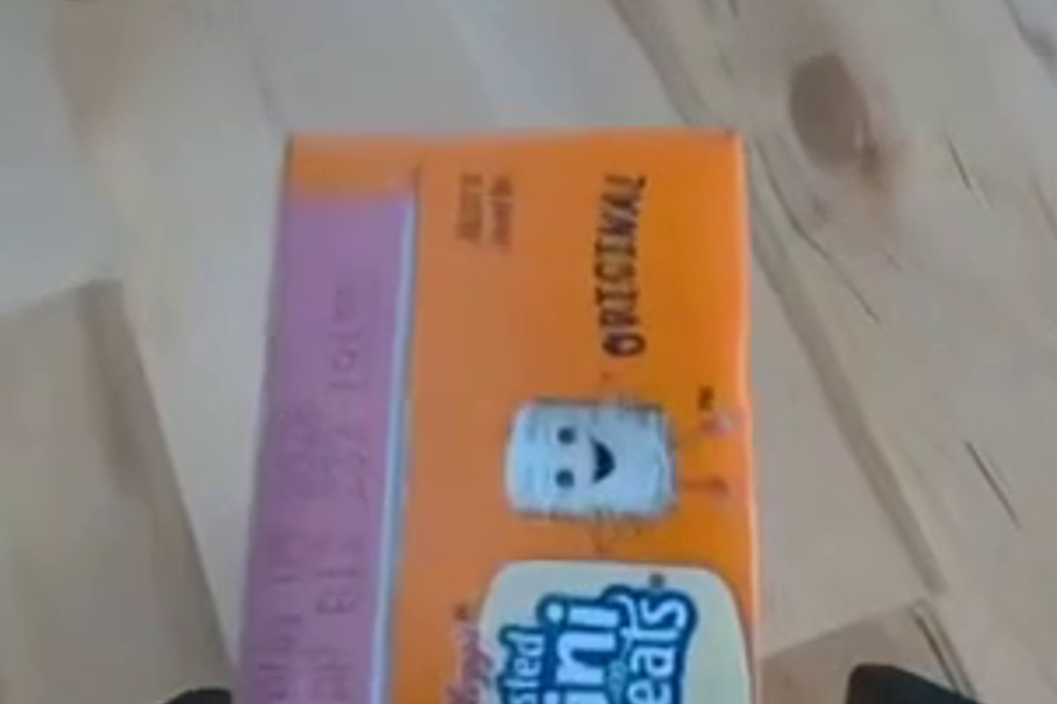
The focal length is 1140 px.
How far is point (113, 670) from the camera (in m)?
0.217
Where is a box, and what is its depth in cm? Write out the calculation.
Position in the image: (505, 537)
Edges: (252, 522), (756, 535)
Size in the image = √((756 - 252)² + (535 - 522)²) = 504 px
Real size ≈ 4.2 cm
Depth = focal length · real size / size in the image = 1140 · 4.2 / 504 = 9.5 cm
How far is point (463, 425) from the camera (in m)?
0.097
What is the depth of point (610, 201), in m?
0.102
